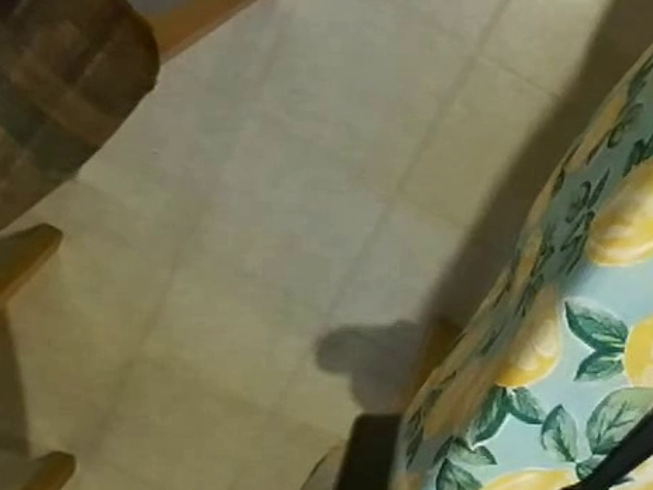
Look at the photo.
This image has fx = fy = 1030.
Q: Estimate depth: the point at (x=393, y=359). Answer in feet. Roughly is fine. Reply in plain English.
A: The distance between the lens and the point at (x=393, y=359) is 5 ft.
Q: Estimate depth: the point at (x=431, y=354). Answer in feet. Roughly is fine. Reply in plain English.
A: The distance between the lens and the point at (x=431, y=354) is 5 ft.
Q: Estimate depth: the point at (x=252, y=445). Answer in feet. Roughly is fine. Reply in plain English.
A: The distance between the lens and the point at (x=252, y=445) is 6 ft.
